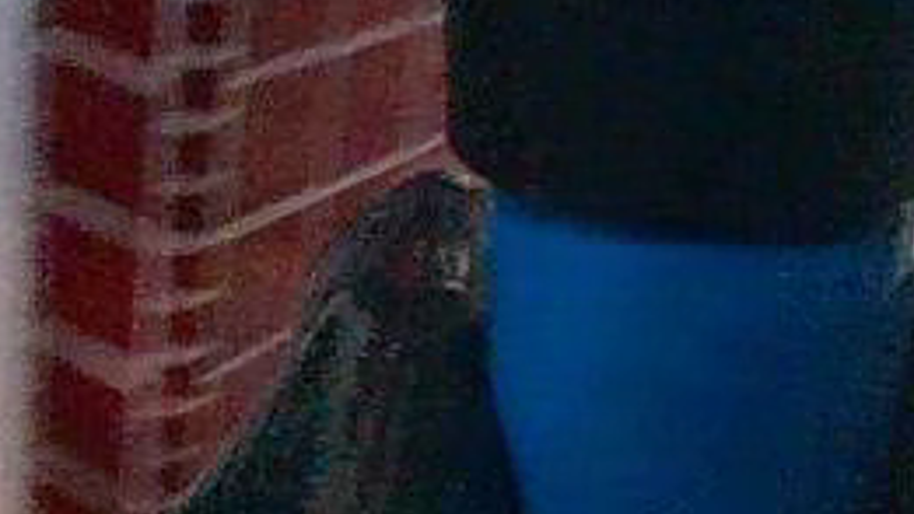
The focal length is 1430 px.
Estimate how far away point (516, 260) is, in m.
0.066
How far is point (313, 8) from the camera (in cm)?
39.3
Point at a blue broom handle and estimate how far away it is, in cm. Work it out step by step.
Location: (684, 452)
Opposite edges: (511, 467), (870, 500)
Apparent size = sqrt((870 - 511)^2 + (500 - 467)^2) = 361 px
True size: about 1.7 cm
Depth = focal length * true size / apparent size = 1430 * 1.7 / 361 = 6.7 cm
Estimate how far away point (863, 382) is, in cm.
6.6
